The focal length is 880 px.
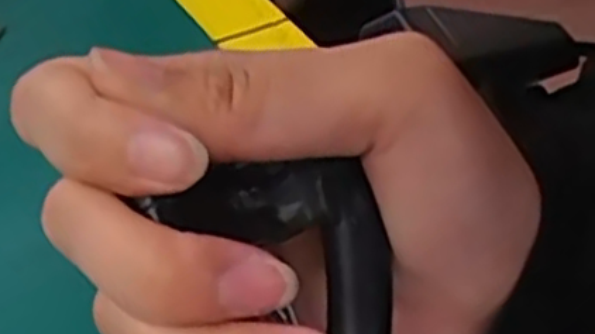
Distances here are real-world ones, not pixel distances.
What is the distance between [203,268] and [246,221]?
2.5cm

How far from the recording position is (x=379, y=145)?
0.165 metres

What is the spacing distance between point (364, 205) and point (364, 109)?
0.021 meters

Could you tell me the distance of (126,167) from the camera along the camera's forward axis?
153mm

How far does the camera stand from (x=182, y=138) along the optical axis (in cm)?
15.3

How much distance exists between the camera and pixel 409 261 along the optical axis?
17.8cm

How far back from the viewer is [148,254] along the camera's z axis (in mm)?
150

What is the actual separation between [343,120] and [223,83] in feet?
0.075

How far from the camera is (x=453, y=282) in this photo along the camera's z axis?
18.2 cm

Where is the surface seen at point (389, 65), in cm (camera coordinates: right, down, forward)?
(1.6, -1.8, 16.4)

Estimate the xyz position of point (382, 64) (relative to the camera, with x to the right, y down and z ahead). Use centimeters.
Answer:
(1.5, -1.8, 16.5)

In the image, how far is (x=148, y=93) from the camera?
0.159 meters

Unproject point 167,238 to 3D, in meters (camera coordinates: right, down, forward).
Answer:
(-0.023, 0.012, 0.152)

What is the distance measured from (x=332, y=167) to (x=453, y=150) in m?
0.022

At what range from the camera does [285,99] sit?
0.162 metres

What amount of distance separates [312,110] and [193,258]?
0.114ft

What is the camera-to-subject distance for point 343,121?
16.3 cm
